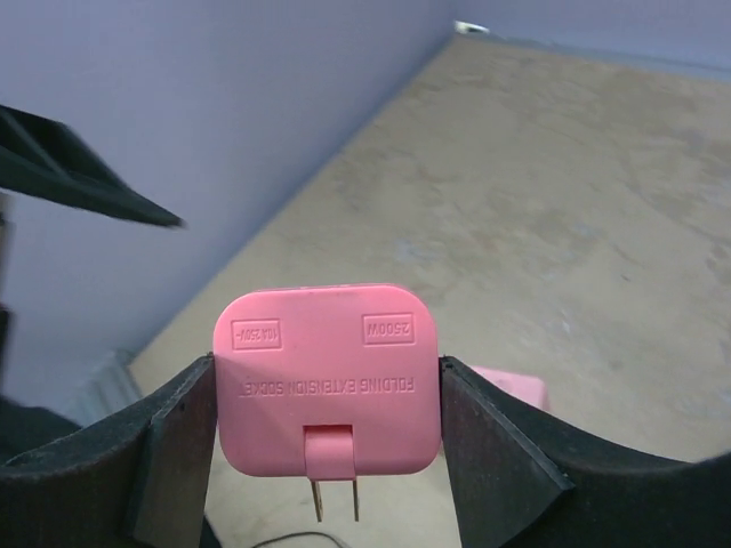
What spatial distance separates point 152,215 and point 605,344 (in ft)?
1.327

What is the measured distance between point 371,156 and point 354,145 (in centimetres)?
4.7

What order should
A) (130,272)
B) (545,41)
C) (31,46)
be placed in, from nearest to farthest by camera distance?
(31,46)
(130,272)
(545,41)

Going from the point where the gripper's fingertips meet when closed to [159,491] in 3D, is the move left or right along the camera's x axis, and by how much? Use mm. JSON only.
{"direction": "left", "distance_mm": 27}

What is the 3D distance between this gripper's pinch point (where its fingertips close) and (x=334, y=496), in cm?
36.2

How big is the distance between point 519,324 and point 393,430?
377 millimetres

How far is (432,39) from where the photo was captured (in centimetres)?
80.0

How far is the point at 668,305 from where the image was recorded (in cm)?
44.1

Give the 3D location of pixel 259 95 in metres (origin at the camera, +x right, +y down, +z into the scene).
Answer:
(-0.142, -0.238, 0.657)

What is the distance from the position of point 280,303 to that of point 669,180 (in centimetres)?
50.0

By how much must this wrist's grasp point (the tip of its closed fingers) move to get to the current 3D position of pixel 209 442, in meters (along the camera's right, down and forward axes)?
(-0.029, 0.014, -0.025)

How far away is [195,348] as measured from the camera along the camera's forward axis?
2.103 feet

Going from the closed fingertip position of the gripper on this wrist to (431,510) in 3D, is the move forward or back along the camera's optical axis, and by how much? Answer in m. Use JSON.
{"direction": "forward", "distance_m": 0.274}

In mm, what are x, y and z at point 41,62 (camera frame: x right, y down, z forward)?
(-334, -219, 491)

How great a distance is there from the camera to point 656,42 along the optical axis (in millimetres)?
607

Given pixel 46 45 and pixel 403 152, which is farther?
pixel 403 152

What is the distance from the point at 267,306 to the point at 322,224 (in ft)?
1.778

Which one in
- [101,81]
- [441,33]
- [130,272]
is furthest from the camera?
[441,33]

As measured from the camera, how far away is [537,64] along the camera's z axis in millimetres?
680

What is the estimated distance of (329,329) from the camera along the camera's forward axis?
13.8 cm

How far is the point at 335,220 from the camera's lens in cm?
66.9

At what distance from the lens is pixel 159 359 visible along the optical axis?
0.660 m

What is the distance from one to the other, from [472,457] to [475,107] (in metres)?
0.642

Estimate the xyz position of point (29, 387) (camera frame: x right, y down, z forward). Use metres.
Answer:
(-0.446, 0.151, 0.626)

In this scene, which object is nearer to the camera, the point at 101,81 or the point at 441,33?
the point at 101,81

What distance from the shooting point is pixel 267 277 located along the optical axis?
660 mm

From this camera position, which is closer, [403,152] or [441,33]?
[403,152]
